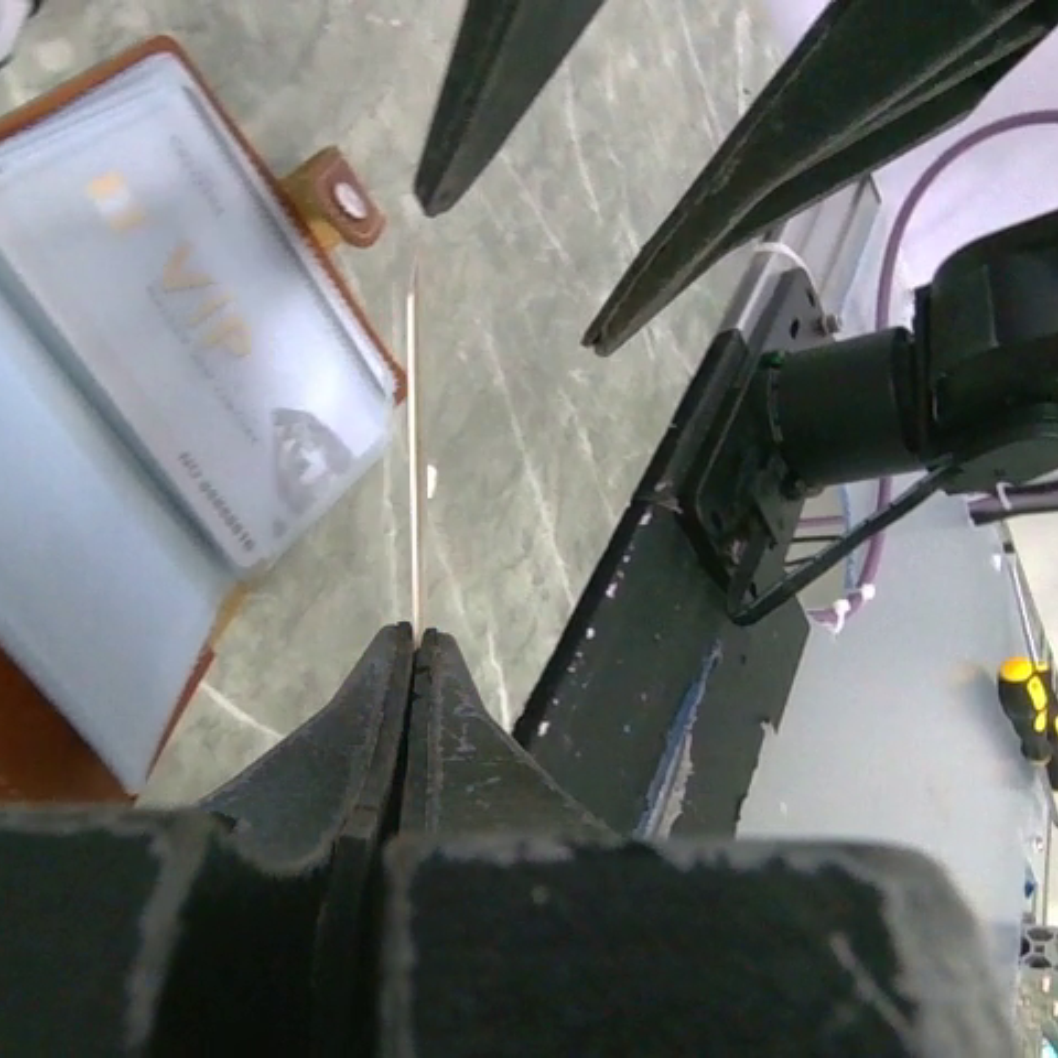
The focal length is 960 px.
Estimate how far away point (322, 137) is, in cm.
25.7
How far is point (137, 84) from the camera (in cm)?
20.1
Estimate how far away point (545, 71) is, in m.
0.16
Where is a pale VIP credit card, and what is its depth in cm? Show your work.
Position in the image: (122, 219)
Edges: (48, 122), (340, 492)
Apparent span = √((340 - 48)² + (492 - 122)²) = 471 px
Actual span ≈ 9.5 cm
Depth = focal length × actual span / apparent span = 960 × 9.5 / 471 = 19.4 cm
